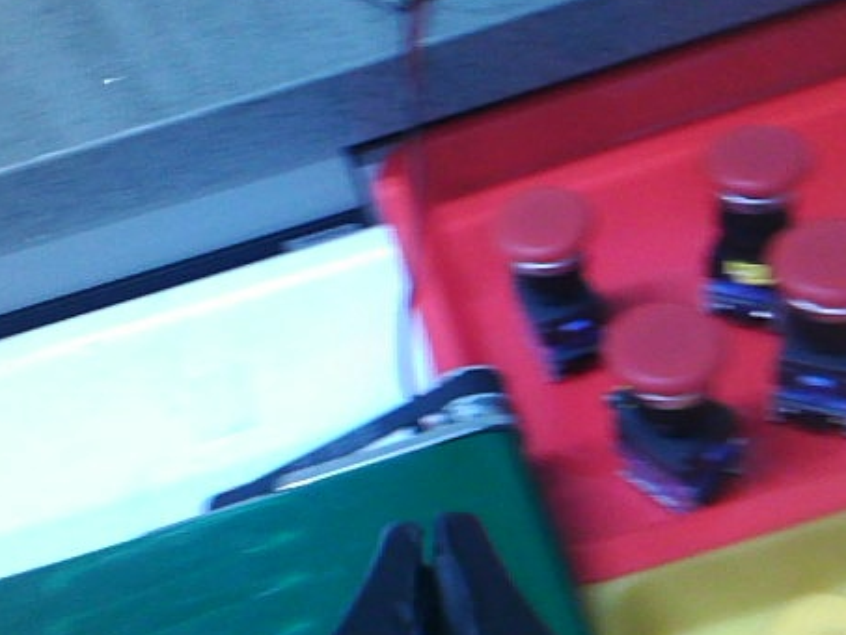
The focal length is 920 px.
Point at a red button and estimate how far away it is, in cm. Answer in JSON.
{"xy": [666, 345], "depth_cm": 28.5}
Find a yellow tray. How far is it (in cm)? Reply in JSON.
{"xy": [679, 628], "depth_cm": 30.1}
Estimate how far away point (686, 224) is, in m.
0.424
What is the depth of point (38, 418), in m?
0.438
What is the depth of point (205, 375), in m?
0.432
